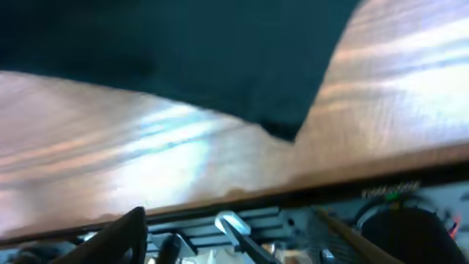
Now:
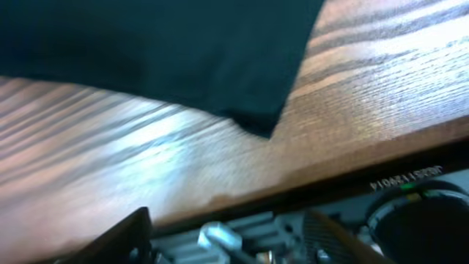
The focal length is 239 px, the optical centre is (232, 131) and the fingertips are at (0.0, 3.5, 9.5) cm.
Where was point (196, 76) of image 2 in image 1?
[230, 90]
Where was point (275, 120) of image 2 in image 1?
[296, 131]
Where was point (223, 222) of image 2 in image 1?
[235, 212]
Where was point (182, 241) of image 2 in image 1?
[199, 224]
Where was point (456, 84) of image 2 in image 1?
[436, 121]
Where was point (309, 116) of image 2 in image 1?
[317, 133]
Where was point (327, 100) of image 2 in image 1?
[332, 122]
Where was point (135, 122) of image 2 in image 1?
[168, 121]
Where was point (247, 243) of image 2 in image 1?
[254, 231]
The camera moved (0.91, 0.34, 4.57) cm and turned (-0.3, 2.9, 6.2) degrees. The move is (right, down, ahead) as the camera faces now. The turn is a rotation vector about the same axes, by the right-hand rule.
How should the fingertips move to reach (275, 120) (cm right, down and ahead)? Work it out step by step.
In image 1: (296, 131)
Lens distortion: small
With the camera's turn undone = (296, 131) rotated by (0.3, -2.9, -6.2) degrees = (283, 124)
Shift in x = 283 - 275 = 8 px, too small to triangulate
Depth ≈ 16.9 cm
Right of the camera = (x - centre x) * depth / focal length = (275 - 232) * 16.9 / 239 = 3.0 cm
Down from the camera = (y - centre y) * depth / focal length = (120 - 131) * 16.9 / 239 = -0.8 cm
From the fingertips = (right, down, depth) - fingertips = (3.0, -0.8, 16.9) - (0.0, 3.5, 9.5) = (3.0, -4.3, 7.4) cm
Would closing now pinch that exact spot? no
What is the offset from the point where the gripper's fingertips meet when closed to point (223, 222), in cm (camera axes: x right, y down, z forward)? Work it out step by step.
In image 1: (235, 212)
Lens distortion: small
With the camera's turn undone = (235, 212) rotated by (0.3, -2.9, -6.2) degrees = (232, 210)
Shift in y = 210 - 222 = -12 px
Pixels from centre = 210 - 131 = 79 px
Depth = (focal length * move down - pixels from centre * move ahead) / shift = (239 * 0.34 - 79 * 4.57) / (-12) = (81.26 - 361.03) / (-12) = -279.77 / (-12) = 23.3 cm
Right of the camera = (x - centre x) * depth / focal length = (223 - 232) * 23.3 / 239 = -0.9 cm
Down from the camera = (y - centre y) * depth / focal length = (222 - 131) * 23.3 / 239 = 8.9 cm
From the fingertips = (right, down, depth) - fingertips = (-0.9, 8.9, 23.3) - (0.0, 3.5, 9.5) = (-0.9, 5.4, 13.8) cm
Would closing now pinch that exact spot? no
